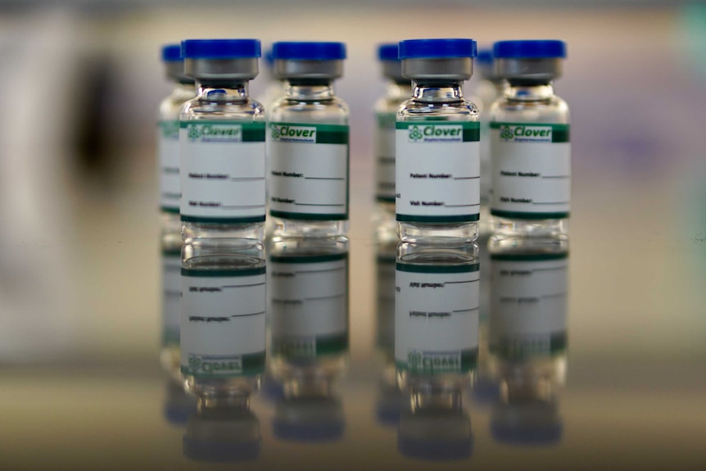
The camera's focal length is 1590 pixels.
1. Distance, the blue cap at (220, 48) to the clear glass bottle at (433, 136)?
The estimated distance from the clear glass bottle at (433, 136) to the blue cap at (220, 48) is 4.4 cm.
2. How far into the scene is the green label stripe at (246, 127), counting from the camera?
From the viewpoint of this photo, the green label stripe at (246, 127) is 30.2 cm away.
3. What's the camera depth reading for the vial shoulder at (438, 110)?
The distance from the camera to the vial shoulder at (438, 110) is 31.0 cm.
